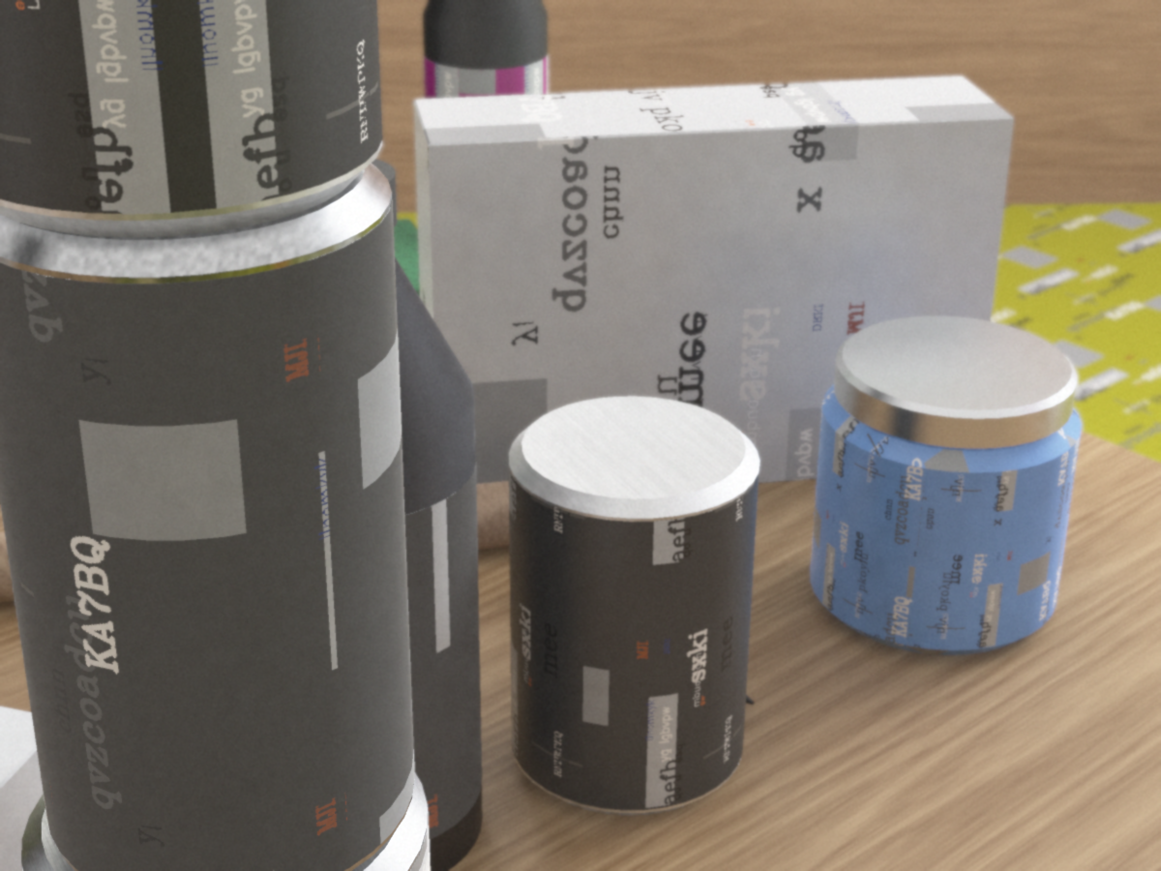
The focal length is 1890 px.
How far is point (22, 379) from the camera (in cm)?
28.0
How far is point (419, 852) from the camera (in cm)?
34.4
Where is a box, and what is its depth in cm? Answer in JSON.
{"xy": [699, 243], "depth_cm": 71.6}
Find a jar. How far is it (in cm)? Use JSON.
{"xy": [944, 484], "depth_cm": 62.1}
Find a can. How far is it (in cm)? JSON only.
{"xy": [630, 601], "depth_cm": 53.8}
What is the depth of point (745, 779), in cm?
59.4
